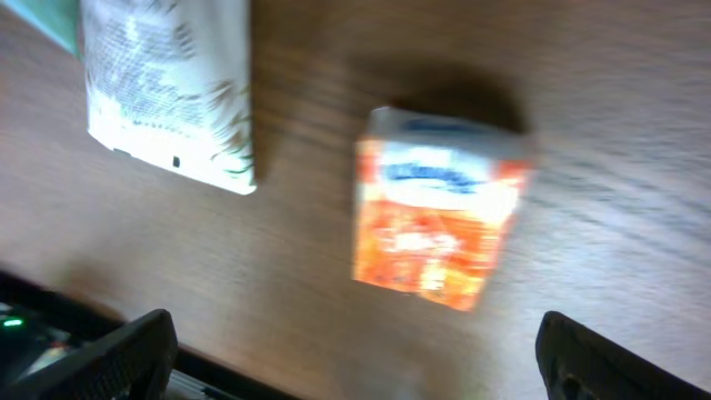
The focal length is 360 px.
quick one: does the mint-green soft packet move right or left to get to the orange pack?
right
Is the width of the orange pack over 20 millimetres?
yes
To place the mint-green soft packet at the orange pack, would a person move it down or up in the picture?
down
